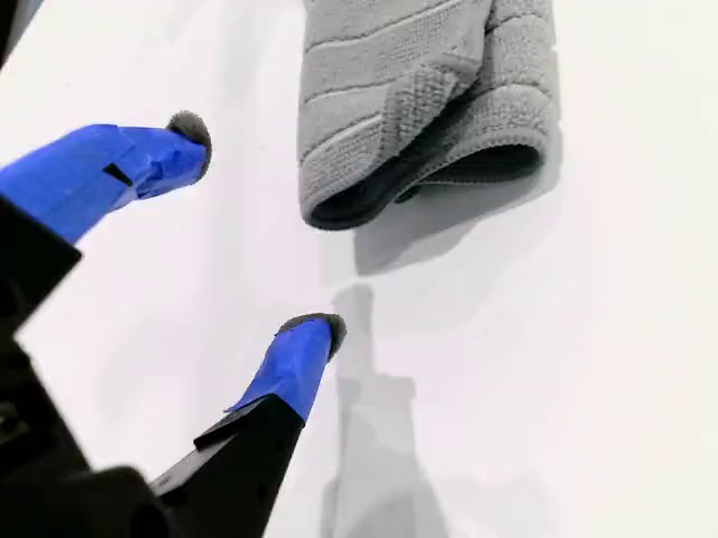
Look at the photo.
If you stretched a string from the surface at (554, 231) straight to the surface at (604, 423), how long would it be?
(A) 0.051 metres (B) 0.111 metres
A
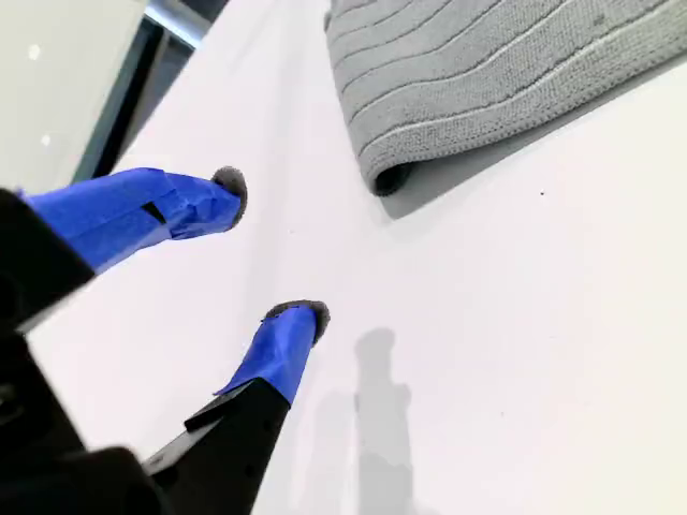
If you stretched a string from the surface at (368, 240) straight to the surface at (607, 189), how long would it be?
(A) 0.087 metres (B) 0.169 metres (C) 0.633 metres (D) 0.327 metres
A
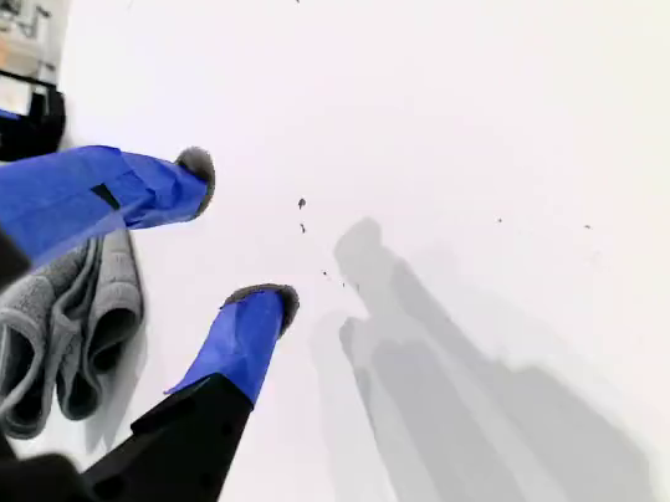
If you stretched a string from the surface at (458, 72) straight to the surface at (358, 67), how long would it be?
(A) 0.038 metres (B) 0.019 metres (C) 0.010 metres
A
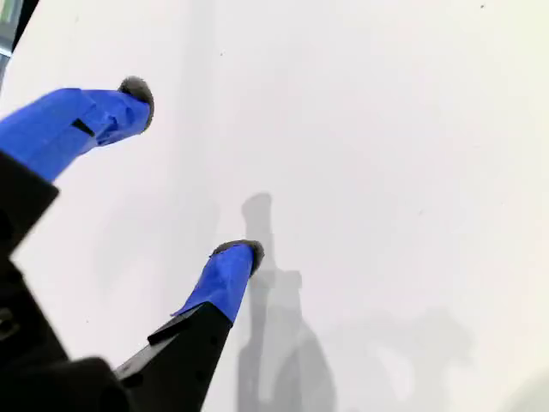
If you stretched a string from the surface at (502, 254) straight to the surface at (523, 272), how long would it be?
0.007 metres.
